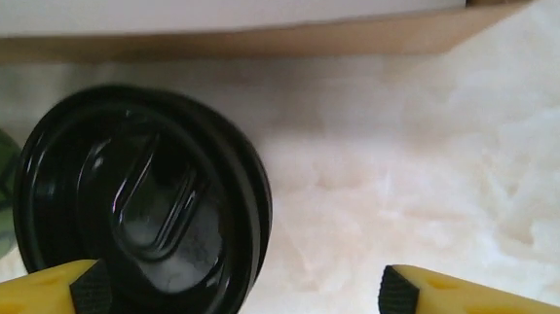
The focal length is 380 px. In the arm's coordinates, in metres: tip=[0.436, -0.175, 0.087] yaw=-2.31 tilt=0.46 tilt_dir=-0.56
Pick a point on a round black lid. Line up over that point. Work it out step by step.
Round black lid: at (141, 222)
Spot straight below the gripper: (250, 257)
Gap right in the image ≈ -0.044 m
Gap up in the image ≈ 0.003 m
Image right, in the arm's axes = (cos(yaw), sin(yaw)) = (cos(-2.31), sin(-2.31)) = (-0.674, -0.739)
Image up, in the arm's axes = (-sin(yaw), cos(yaw)) = (0.739, -0.674)
Move = gap right × image right + gap up × image up = -0.044 × (-0.674, -0.739) + 0.003 × (0.739, -0.674) = (0.032, 0.030) m
New position = tip + move = (0.436, -0.175) + (0.032, 0.030) = (0.468, -0.145) m
Length of the move = √(0.032² + 0.030²) = 0.044 m
Already lined up (within 0.02 m)? 0.044 ≥ 0.02, so no
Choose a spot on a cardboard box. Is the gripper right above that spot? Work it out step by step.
Cardboard box: at (229, 42)
Spot straight below the gripper: (250, 257)
Gap right in the image ≈ -0.008 m
Gap up in the image ≈ 0.067 m
Image right, in the arm's axes = (cos(yaw), sin(yaw)) = (cos(-2.31), sin(-2.31)) = (-0.674, -0.739)
Image up, in the arm's axes = (-sin(yaw), cos(yaw)) = (0.739, -0.674)
Move = gap right × image right + gap up × image up = -0.008 × (-0.674, -0.739) + 0.067 × (0.739, -0.674) = (0.055, -0.039) m
New position = tip + move = (0.436, -0.175) + (0.055, -0.039) = (0.491, -0.214) m
Length of the move = √(0.055² + (-0.039)²) = 0.067 m
Lined up (within 0.02 m)? 0.067 ≥ 0.02, so no
